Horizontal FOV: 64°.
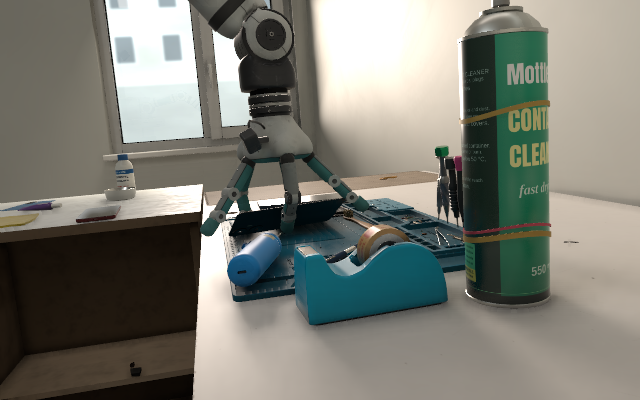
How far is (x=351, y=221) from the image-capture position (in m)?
0.77

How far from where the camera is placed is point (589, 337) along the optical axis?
33.5cm

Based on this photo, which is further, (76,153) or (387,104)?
(76,153)

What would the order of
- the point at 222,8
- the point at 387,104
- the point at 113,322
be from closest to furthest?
the point at 222,8
the point at 113,322
the point at 387,104

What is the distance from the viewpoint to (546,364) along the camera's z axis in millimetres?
304

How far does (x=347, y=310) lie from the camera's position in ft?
1.29

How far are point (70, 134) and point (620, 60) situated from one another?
2583mm

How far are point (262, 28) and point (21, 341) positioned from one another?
136.4 cm

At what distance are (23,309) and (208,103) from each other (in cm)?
160.0

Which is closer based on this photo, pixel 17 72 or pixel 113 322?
pixel 113 322

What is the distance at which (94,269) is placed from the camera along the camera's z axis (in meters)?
1.56

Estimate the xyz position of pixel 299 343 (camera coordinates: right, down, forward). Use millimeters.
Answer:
(-14, 101, 359)

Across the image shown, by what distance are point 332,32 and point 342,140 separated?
49.5cm

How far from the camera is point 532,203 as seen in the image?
382mm

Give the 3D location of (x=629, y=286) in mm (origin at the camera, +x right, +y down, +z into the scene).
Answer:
(255, 71, 422)

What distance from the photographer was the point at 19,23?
100.20 inches

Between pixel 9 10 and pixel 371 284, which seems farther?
pixel 9 10

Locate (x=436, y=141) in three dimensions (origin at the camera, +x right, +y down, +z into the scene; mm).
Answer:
(318, -160, 1395)

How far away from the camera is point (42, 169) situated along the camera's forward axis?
2.65 metres

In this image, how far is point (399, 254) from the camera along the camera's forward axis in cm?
40.3

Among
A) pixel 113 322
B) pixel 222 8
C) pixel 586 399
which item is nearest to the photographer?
pixel 586 399

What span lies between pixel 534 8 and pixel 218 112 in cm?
216.0

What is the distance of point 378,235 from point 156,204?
35.98 inches
